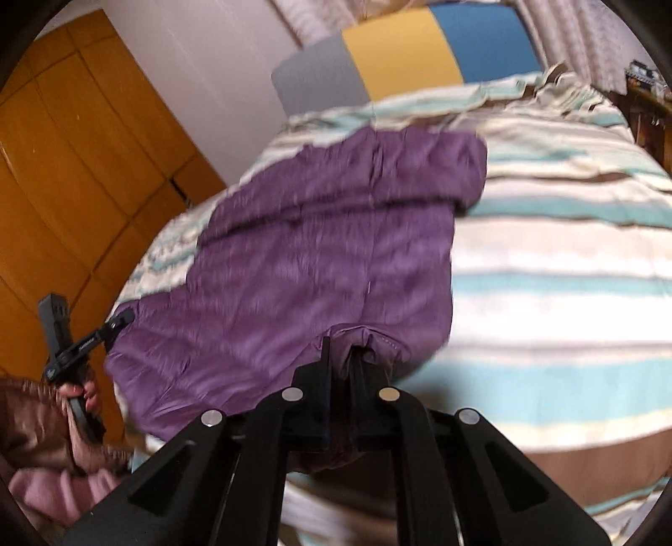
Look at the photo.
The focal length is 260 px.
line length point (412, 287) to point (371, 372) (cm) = 14.3
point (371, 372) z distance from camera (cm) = 9.2
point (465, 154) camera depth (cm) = 30.3
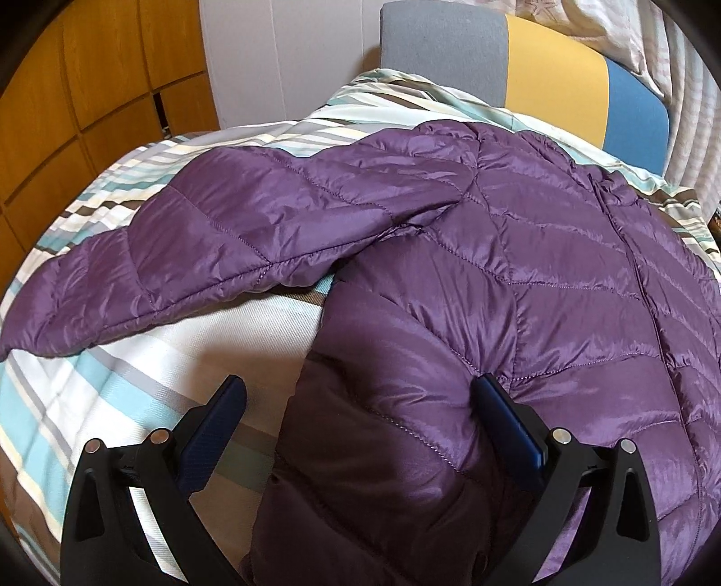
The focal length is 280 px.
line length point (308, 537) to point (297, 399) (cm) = 5.2
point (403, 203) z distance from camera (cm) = 13.9
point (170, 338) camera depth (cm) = 12.5
